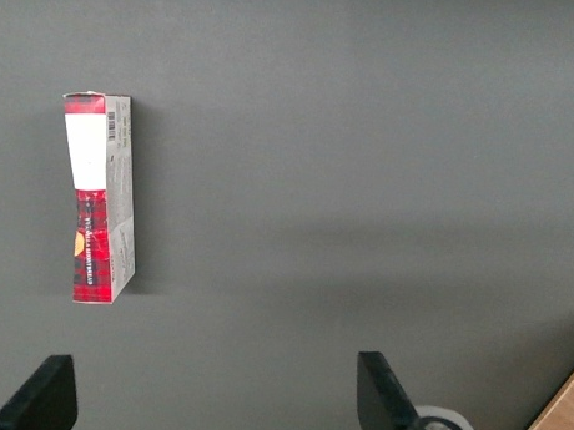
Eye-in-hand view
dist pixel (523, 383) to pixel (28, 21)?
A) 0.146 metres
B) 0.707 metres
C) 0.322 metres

B

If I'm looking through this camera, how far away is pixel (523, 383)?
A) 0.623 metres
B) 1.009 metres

A

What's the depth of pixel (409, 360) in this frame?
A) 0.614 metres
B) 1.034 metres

A

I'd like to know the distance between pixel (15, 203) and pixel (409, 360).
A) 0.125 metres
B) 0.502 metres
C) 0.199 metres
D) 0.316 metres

B

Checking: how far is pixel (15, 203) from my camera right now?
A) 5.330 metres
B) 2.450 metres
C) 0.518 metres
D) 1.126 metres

C

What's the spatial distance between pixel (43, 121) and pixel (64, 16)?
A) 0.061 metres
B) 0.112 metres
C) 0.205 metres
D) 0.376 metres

B

